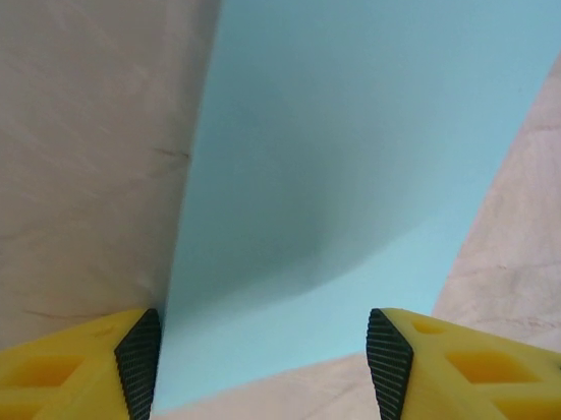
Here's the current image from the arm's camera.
- Does aligning the hand with the paper at pixel 347,84 involve moving right? True or false?
- true
- How far is the paper at pixel 347,84 from the tool's pointing line, up or down, in the wrist camera image?
- 5.2 cm up
- In the approach direction, what's the distance between the fingertips and the paper at pixel 347,84?
- 2.2 cm
